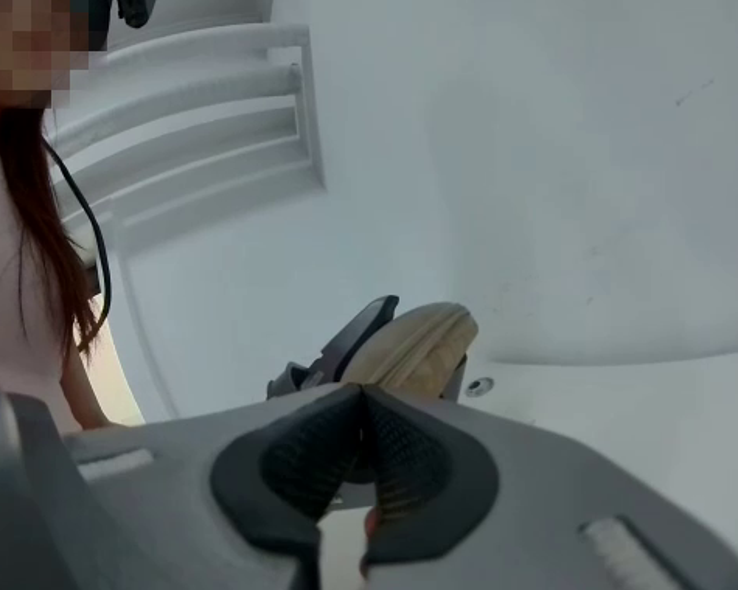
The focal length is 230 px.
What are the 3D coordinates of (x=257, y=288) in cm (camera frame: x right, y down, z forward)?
(-44.8, -2.2, 88.7)

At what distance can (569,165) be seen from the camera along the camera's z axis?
266mm

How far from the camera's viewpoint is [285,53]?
70.5 centimetres

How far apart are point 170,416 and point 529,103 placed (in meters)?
1.365

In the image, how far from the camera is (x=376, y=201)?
0.733 metres

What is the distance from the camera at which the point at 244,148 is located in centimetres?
93.7

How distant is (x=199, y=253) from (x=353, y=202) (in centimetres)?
66.6

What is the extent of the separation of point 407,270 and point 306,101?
861 millimetres

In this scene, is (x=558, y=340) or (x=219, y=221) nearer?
(x=558, y=340)

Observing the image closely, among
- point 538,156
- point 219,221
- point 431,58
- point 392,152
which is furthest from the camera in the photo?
point 219,221

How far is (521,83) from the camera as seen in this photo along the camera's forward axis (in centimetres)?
25.2

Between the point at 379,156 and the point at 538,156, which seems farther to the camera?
the point at 379,156

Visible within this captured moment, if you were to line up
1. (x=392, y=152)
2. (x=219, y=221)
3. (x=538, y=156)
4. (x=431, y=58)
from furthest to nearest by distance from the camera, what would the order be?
(x=219, y=221), (x=392, y=152), (x=431, y=58), (x=538, y=156)

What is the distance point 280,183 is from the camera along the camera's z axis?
38.43 inches

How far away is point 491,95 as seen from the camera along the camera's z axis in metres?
0.303

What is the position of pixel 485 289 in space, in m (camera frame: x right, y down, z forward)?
(0.273, -0.009, 0.522)

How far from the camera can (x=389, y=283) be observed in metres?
0.873

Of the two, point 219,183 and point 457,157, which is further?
point 219,183

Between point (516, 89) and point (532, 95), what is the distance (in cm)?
3.0

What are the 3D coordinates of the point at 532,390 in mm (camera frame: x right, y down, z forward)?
(312, 190, 394)

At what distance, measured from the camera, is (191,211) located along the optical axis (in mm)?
831

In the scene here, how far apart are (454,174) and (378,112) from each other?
307 mm

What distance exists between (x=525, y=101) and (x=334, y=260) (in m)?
0.855
